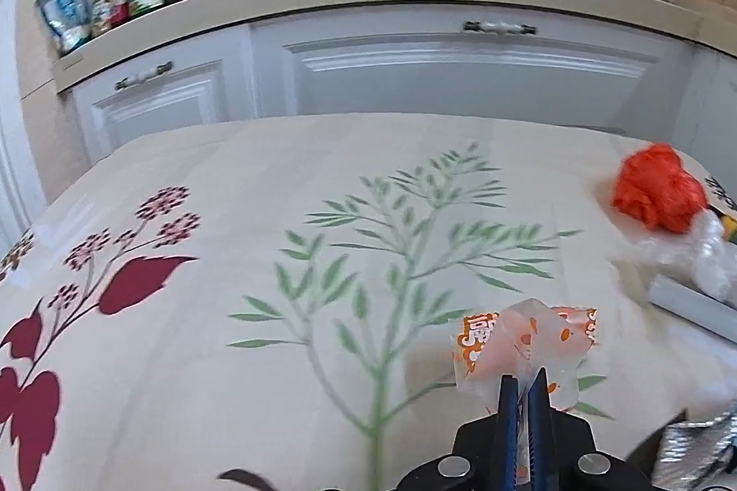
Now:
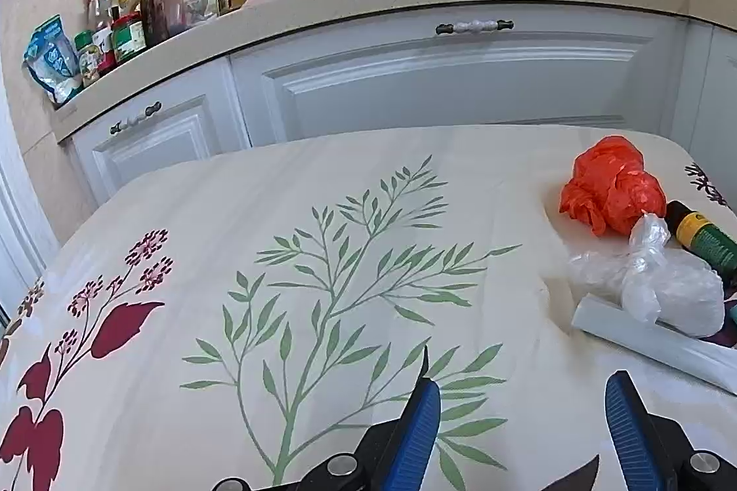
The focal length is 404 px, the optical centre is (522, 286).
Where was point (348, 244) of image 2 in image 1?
[413, 214]
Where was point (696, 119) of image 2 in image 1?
[693, 138]
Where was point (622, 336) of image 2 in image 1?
[689, 311]
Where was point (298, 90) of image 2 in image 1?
[317, 67]
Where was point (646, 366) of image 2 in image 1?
[707, 338]
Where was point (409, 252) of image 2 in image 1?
[478, 226]
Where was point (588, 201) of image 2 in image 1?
[642, 197]
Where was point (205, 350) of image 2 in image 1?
[257, 307]
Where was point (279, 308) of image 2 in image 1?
[348, 268]
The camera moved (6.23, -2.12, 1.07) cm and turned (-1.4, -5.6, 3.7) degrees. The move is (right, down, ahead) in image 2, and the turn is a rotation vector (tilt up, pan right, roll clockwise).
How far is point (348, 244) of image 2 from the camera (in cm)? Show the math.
Same point in image 1: (413, 214)
Lens distortion: too large to triangulate
Estimated depth ~ 23.9 cm
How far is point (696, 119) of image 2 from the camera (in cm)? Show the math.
Same point in image 1: (693, 138)
Lens distortion: too large to triangulate
Estimated depth ~ 68.3 cm
